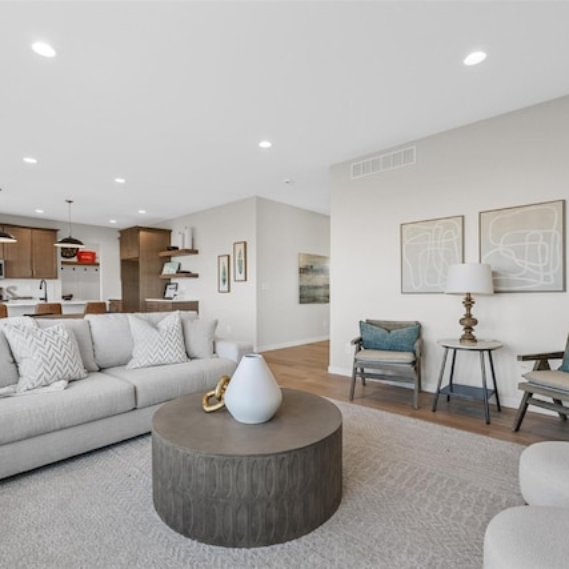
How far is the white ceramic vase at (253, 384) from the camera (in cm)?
187.1
